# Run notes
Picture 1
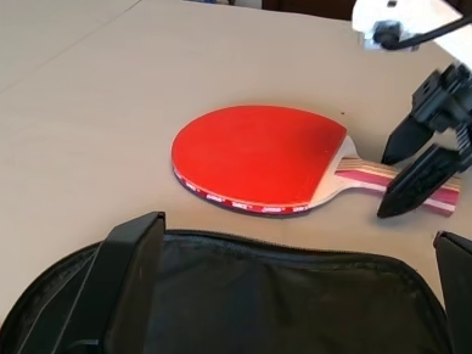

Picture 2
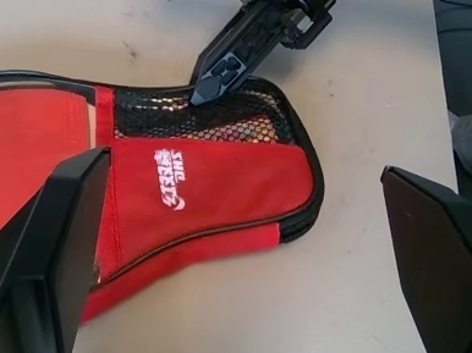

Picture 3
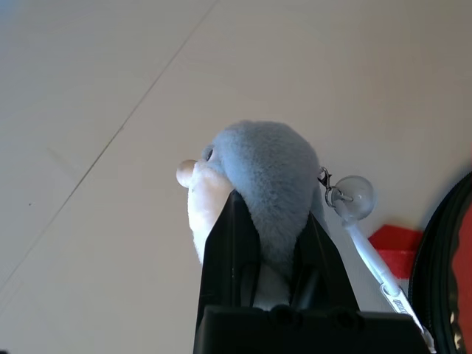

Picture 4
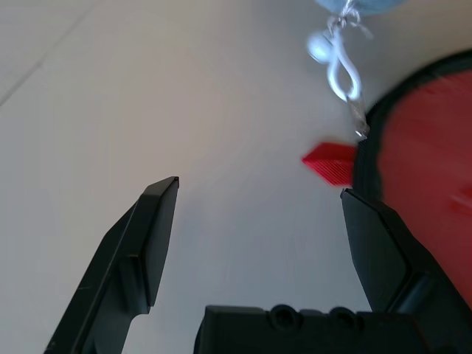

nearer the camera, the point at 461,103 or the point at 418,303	the point at 418,303
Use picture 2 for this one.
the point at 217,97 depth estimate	11.9 inches
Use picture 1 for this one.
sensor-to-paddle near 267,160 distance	17.1 inches
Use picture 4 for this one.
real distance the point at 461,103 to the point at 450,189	2.1 inches
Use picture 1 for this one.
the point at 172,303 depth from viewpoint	12.4 inches
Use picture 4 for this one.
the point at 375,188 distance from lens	6.3 inches
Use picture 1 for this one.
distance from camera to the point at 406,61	23.2 inches
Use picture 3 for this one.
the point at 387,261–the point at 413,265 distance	0.5 inches
